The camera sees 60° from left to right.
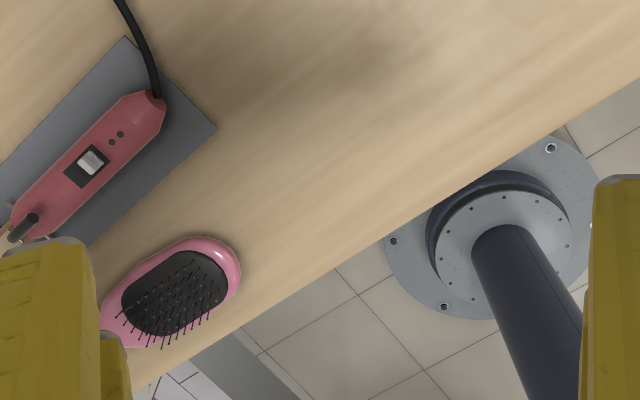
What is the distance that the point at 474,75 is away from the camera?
0.367 meters

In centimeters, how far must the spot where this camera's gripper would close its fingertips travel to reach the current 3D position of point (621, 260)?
6.8

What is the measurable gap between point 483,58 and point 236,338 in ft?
4.487

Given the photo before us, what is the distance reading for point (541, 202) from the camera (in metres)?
1.226

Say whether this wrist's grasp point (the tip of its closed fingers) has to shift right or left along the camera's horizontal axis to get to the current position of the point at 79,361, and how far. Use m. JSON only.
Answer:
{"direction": "left", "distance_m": 0.047}

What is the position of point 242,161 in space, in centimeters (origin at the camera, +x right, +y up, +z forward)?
(-5.6, 2.8, 39.8)

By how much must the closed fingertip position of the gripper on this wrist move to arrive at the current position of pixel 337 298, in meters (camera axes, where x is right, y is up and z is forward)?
(0.043, -0.250, 1.378)

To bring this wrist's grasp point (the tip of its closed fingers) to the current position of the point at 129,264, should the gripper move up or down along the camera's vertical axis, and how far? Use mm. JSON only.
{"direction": "down", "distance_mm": 31}

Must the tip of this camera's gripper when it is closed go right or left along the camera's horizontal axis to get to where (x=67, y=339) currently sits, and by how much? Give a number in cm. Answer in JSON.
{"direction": "left", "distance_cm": 5.1}

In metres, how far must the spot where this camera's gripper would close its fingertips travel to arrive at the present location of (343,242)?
0.281

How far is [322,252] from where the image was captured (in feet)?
1.412

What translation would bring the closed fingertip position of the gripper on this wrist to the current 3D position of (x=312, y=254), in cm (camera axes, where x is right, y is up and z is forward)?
(-1.1, -2.2, 28.6)

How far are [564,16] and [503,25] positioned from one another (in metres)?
0.038

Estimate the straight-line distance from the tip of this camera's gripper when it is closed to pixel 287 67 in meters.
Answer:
0.249

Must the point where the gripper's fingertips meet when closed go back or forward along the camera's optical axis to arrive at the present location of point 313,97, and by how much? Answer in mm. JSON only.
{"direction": "forward", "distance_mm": 231}

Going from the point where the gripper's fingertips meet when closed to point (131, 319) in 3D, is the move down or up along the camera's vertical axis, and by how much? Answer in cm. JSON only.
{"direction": "down", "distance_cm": 6.9}

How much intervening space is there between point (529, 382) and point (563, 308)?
0.155 metres

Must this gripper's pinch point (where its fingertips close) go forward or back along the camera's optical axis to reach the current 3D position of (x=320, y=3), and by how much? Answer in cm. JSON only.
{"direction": "forward", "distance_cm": 20.4}

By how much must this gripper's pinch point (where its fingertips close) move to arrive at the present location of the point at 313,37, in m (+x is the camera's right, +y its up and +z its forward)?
(-0.009, 0.125, 0.213)

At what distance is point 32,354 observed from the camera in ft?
0.320
